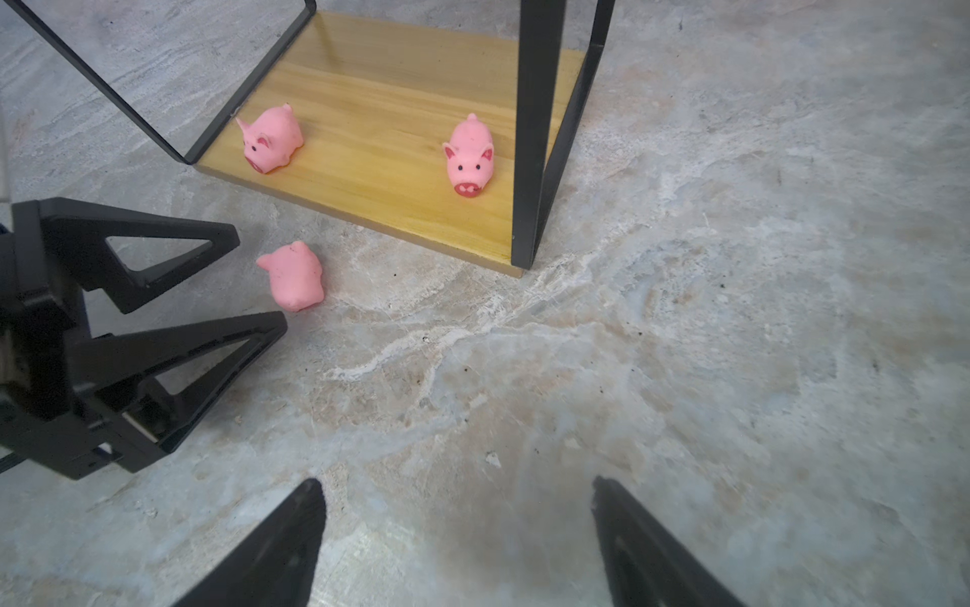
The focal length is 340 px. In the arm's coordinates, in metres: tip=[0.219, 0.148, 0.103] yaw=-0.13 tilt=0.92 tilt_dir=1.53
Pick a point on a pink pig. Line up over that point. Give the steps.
Pink pig: pixel (271, 137)
Spot straight below the gripper: (475, 487)
Gap right in the image ≈ -0.139 m
Gap up in the image ≈ 0.213 m
Image right, in the arm's axes = (cos(yaw), sin(yaw)) = (cos(-0.13), sin(-0.13)) = (0.992, -0.130)
Image up, in the arm's axes = (-sin(yaw), cos(yaw)) = (0.130, 0.992)
Move = gap right × image right + gap up × image up = -0.139 × (0.992, -0.130) + 0.213 × (0.130, 0.992) = (-0.110, 0.229) m
Target = tip + move = (0.219, 0.148) + (-0.110, 0.229) = (0.109, 0.377) m
Distance to move = √((-0.110)² + 0.229²) = 0.254 m
Lined up to begin with (within 0.02 m)? 0.254 ≥ 0.02, so no
